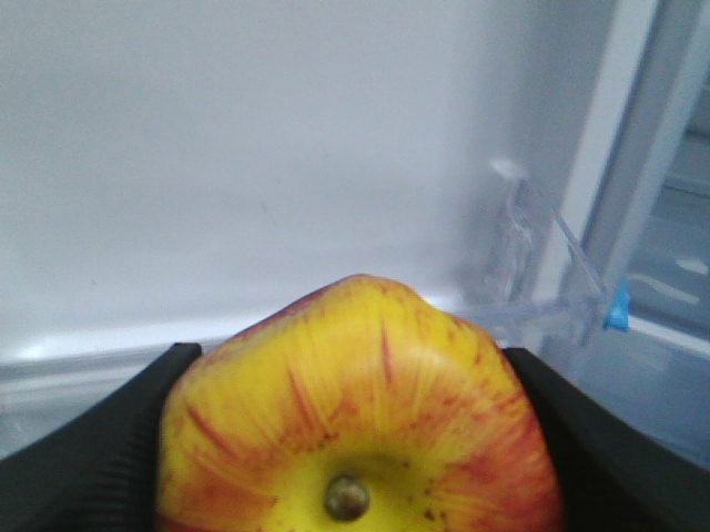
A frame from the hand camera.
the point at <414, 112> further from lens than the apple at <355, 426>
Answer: yes
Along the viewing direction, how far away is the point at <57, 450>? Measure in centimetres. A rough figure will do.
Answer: 7 cm
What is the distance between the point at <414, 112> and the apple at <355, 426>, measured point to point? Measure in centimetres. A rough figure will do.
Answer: 19 cm
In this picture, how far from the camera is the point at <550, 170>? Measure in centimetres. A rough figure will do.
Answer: 24 cm
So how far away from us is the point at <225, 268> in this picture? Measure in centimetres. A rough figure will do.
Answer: 29 cm
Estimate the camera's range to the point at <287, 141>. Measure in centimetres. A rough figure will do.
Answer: 25 cm
